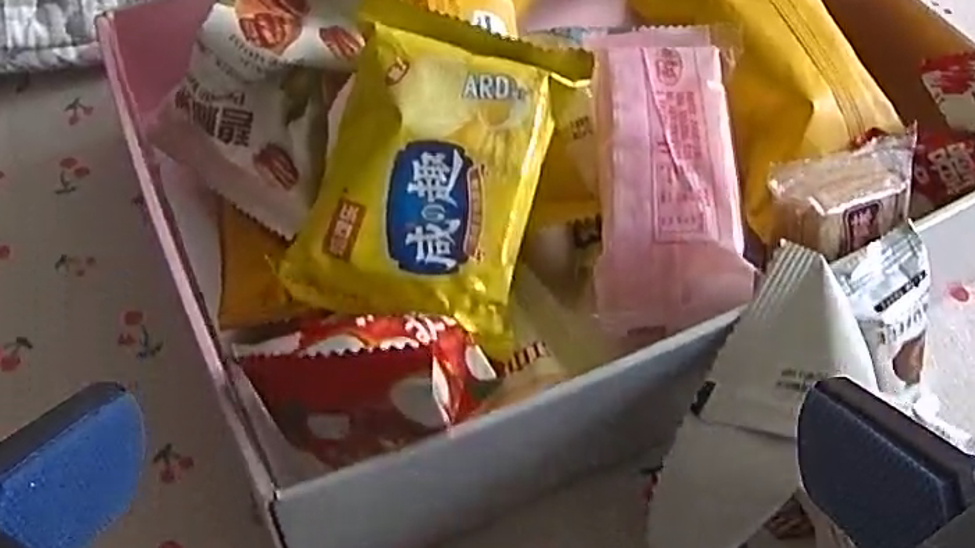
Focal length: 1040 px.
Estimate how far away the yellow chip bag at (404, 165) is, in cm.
26.3
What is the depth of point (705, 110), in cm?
28.1
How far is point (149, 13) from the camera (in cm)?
33.7
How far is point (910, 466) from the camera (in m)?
0.102
